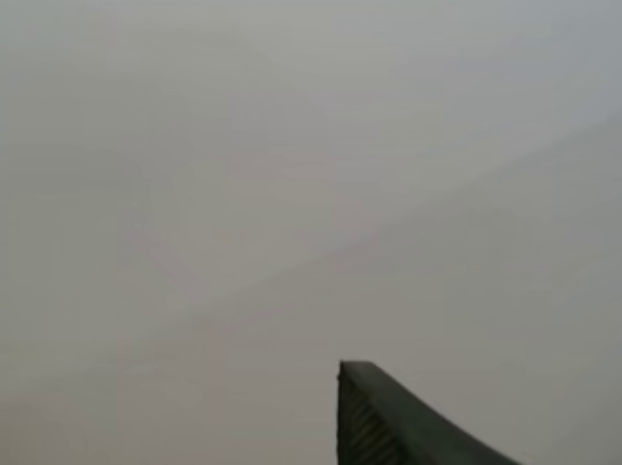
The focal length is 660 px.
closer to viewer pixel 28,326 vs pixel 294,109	pixel 294,109
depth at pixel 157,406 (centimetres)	47
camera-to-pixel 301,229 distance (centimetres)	41
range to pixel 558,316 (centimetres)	45
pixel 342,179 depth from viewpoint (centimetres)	40
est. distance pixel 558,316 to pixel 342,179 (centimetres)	18
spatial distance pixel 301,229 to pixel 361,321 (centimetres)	8
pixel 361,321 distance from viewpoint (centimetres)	45
